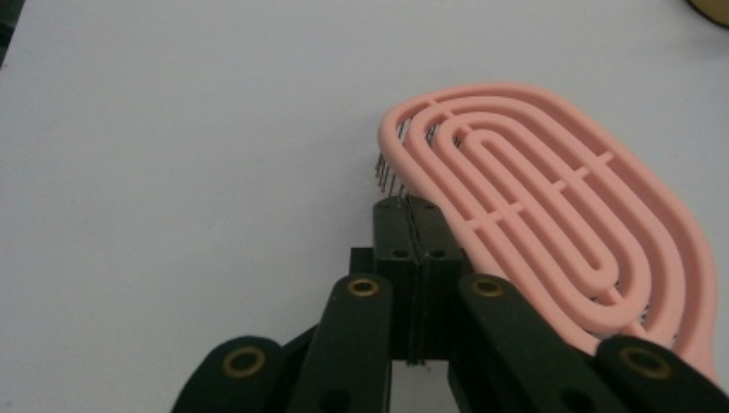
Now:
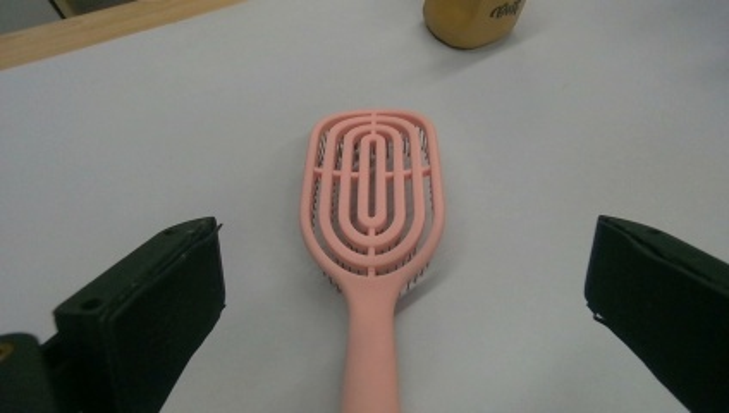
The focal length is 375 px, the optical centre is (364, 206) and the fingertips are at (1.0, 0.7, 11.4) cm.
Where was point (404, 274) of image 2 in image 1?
[708, 342]
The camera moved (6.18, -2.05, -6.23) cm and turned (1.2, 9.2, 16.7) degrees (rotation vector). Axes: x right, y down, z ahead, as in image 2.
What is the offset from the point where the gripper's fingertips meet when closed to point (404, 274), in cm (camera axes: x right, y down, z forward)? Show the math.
In image 1: (708, 342)
Lens distortion: small
With the camera's turn undone = (708, 342) rotated by (-1.2, -9.2, -16.7) degrees = (634, 249)
Disparity in x = 634 - 404 = 230 px
Pixels from centre = 634 - 364 = 270 px
Depth = (focal length × move right - pixels from centre × move ahead) / disparity = (375 × 6.18 - 270 × (-6.23)) / 230 = (2317.5 - (-1682.1)) / 230 = 3999.6 / 230 = 17.4 cm
Right of the camera = (x - centre x) × depth / focal length = (404 - 364) × 17.4 / 375 = 1.9 cm
Down from the camera = (y - centre y) × depth / focal length = (274 - 206) × 17.4 / 375 = 3.2 cm
Offset = (right, down, depth) - fingertips = (1.9, 3.2, 17.4) - (1.0, 0.7, 11.4) = (0.9, 2.5, 6.0) cm
Between the fingers? no
